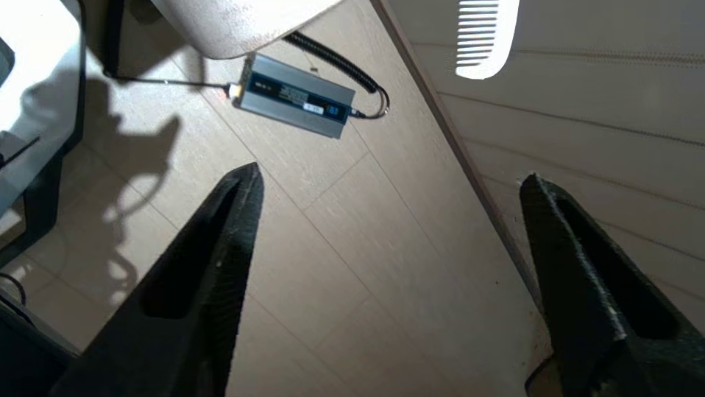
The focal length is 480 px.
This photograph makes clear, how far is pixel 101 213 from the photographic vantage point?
84.3 cm

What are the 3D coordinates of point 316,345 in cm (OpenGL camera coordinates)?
(-8.4, -33.9, -108.7)

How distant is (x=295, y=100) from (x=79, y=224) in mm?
449

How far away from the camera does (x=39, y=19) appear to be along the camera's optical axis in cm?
54.2

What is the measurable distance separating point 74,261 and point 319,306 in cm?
49.4

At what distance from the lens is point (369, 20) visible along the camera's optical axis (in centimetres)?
93.3

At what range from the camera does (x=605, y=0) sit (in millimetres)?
489

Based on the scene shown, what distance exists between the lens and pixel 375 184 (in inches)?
40.39

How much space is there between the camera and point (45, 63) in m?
0.553

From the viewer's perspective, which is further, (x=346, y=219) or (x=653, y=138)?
(x=346, y=219)

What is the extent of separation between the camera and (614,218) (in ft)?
2.375

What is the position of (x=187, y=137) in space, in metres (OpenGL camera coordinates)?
(-0.301, 0.112, -0.861)

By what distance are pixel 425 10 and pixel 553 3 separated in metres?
0.281

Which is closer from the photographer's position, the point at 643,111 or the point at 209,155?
the point at 643,111

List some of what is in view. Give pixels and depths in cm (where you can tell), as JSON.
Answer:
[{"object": "comb", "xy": [483, 9]}, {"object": "grey power adapter", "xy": [293, 96], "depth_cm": 91.2}]

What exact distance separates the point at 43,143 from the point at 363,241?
651 mm

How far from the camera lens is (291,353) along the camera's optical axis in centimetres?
106.6

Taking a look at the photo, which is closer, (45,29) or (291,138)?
(45,29)
